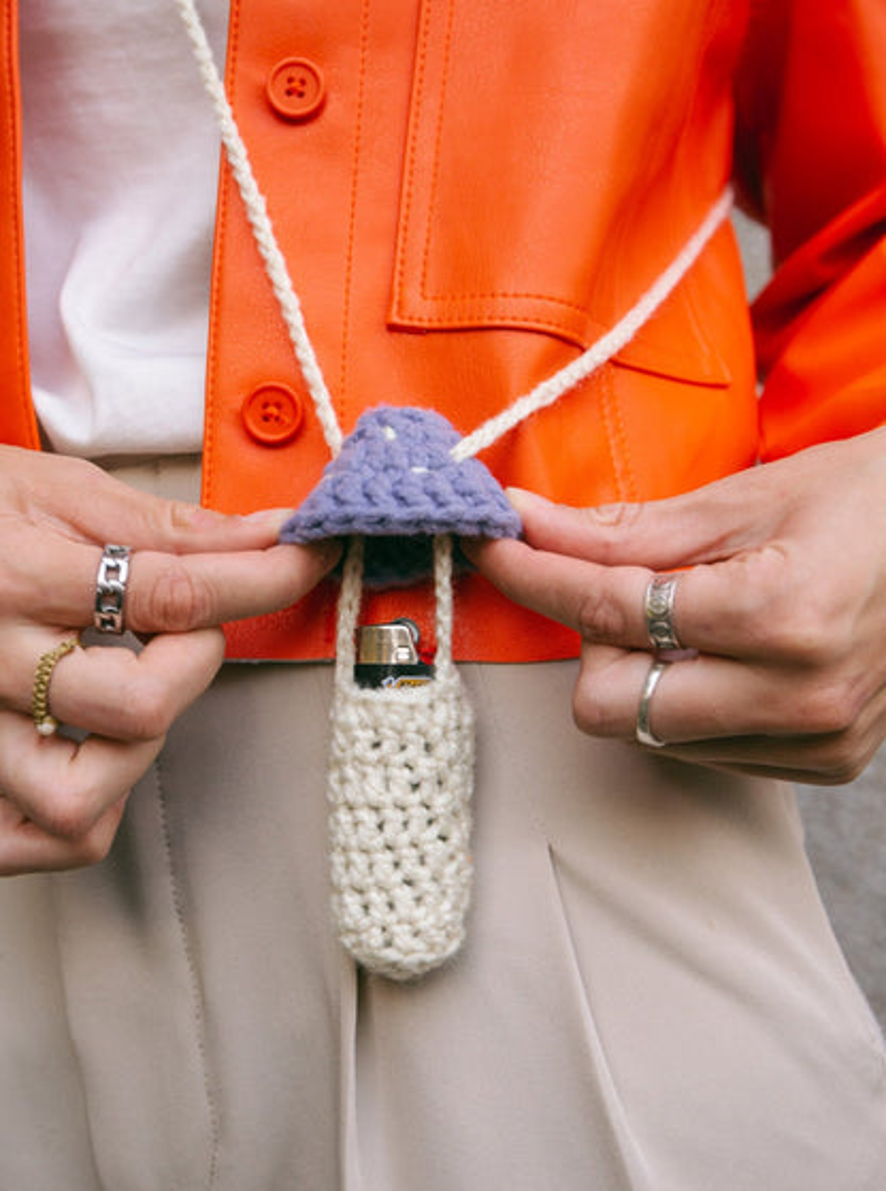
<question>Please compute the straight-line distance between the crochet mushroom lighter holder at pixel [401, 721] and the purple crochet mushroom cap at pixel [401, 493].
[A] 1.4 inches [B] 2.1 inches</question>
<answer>B</answer>
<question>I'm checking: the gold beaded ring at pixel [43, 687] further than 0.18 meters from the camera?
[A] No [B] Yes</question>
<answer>B</answer>
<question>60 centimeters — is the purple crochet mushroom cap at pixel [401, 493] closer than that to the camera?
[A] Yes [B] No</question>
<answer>A</answer>
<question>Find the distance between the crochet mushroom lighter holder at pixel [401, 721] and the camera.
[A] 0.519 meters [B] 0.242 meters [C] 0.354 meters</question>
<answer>C</answer>
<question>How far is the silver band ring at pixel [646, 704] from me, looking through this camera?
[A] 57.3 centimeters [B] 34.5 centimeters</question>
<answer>B</answer>
